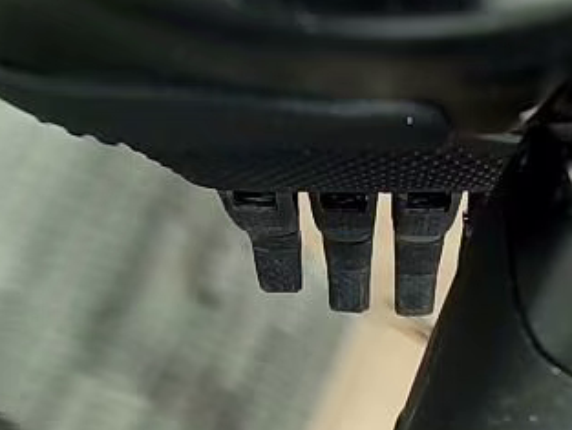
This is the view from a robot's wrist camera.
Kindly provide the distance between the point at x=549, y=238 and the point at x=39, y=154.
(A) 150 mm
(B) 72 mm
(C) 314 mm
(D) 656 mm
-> D
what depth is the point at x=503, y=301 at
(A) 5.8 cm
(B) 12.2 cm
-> A
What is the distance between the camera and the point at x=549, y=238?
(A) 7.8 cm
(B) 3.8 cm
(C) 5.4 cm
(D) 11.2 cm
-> C
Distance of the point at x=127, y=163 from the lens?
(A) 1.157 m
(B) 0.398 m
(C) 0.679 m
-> C
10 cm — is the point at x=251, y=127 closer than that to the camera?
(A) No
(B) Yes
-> B
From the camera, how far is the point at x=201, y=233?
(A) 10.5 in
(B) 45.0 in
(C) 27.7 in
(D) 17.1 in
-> C
